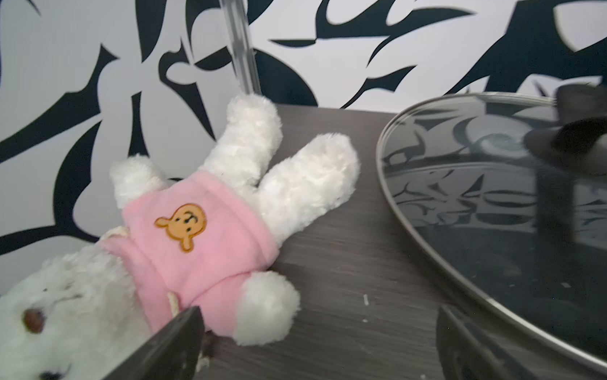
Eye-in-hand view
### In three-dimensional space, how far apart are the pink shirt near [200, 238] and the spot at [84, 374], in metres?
0.086 m

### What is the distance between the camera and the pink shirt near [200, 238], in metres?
0.188 m

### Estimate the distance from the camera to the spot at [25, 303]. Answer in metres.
0.131 m

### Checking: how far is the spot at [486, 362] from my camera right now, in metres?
0.068 m

